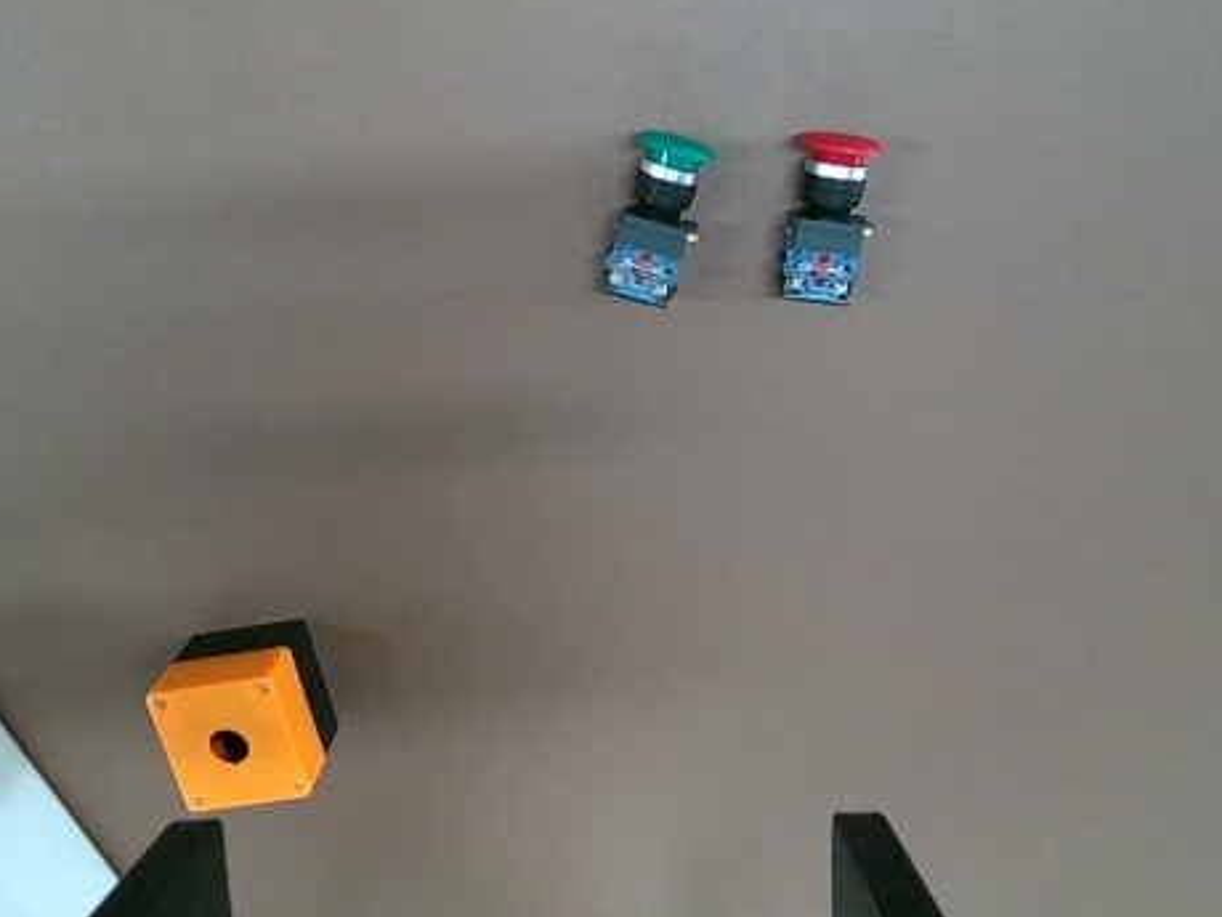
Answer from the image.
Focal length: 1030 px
Does the orange box fit in 200 mm of space side to side?
Answer: Yes.
Give me the range from the camera to the orange box. (in mm) Tell me briefly.
Answer: About 548 mm from the camera.
Distance between the orange box near (240,708) and the red cap near (832,147) please
(in mm) Tell me briefly.
Answer: Approximately 415 mm.
